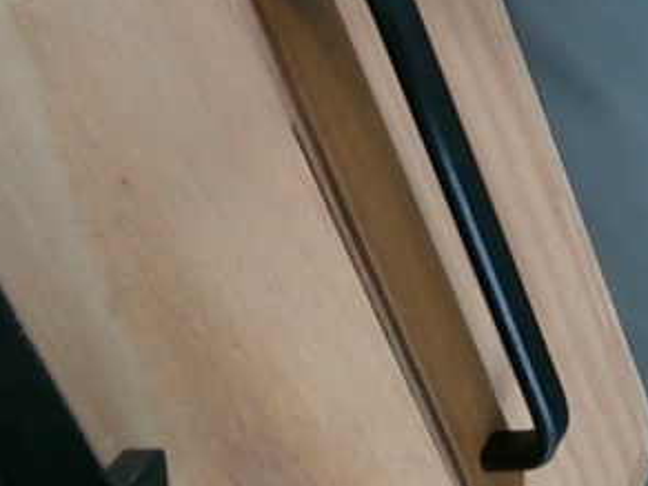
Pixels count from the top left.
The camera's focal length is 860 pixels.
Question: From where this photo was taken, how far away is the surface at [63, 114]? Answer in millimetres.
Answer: It's roughly 176 millimetres from the lens.

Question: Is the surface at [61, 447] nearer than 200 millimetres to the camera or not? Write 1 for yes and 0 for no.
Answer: 1

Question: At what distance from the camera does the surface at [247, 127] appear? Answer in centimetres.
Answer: 21.5 centimetres or so.

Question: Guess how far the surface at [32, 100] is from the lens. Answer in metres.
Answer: 0.171 metres from the camera.

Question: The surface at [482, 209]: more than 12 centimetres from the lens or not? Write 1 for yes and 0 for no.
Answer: 1

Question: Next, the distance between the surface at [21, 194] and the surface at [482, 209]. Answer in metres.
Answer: Close to 0.118 metres.

